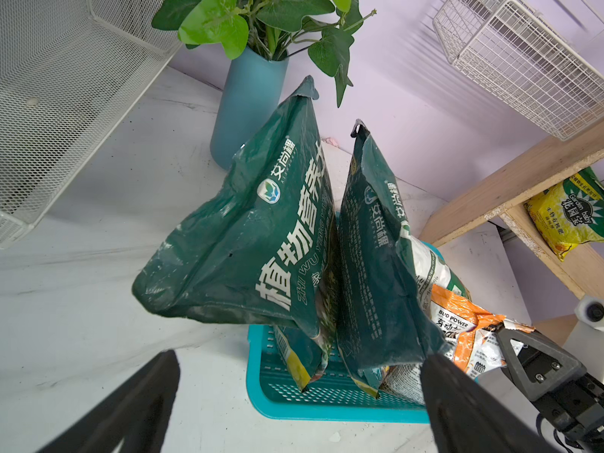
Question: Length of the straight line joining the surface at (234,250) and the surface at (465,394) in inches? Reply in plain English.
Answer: The estimated distance from the surface at (465,394) to the surface at (234,250) is 5.0 inches.

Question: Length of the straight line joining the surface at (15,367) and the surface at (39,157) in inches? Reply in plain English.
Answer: The estimated distance from the surface at (39,157) to the surface at (15,367) is 8.0 inches.

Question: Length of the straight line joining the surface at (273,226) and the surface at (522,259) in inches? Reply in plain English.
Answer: The estimated distance from the surface at (522,259) to the surface at (273,226) is 37.5 inches.

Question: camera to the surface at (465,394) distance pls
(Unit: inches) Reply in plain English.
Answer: The surface at (465,394) appears at a camera distance of 2.9 inches.

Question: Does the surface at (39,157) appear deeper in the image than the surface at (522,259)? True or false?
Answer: false

